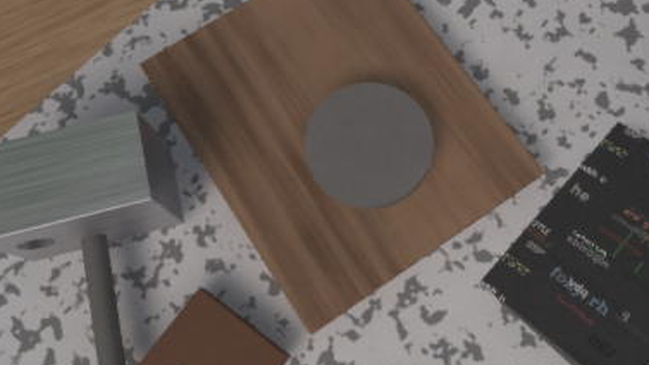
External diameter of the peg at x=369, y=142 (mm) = 54
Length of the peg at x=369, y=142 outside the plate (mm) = 9
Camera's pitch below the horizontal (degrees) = 75
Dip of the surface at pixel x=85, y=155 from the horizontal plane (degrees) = 0
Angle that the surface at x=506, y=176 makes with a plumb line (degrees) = 90
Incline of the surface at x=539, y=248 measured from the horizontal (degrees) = 16
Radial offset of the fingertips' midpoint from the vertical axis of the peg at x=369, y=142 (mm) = 112
